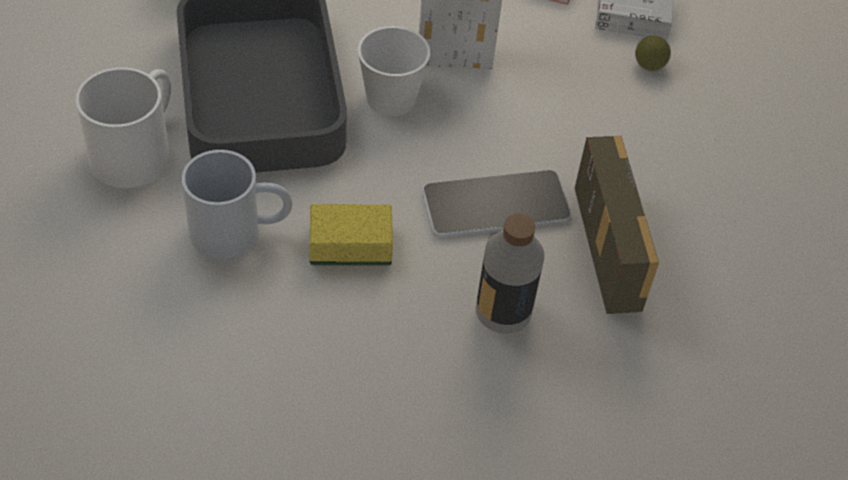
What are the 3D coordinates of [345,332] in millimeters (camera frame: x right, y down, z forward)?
(-79, 93, 1277)

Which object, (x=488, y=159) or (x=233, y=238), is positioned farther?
(x=488, y=159)

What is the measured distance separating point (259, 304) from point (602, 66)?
53.6 cm

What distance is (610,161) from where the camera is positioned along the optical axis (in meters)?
1.331

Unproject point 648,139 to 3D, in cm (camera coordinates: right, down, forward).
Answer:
(26.0, -11.6, 147.2)

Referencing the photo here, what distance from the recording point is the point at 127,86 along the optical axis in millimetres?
1374

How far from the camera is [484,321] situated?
4.225 ft

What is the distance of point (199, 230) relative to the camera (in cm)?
129.8

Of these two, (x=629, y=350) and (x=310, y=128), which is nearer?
(x=629, y=350)

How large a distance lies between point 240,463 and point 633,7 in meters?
0.765

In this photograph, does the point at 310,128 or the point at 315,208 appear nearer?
the point at 315,208

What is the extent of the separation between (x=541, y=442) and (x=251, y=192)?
0.379 meters

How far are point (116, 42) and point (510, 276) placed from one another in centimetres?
60.6

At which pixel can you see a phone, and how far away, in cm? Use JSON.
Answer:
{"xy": [494, 202], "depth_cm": 138.6}

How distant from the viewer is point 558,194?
4.591ft

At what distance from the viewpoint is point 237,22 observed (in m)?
1.548

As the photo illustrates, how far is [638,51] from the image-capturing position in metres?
1.523

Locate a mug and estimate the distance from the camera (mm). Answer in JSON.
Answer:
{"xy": [132, 142], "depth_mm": 1325}

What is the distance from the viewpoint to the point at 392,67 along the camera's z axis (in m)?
1.487
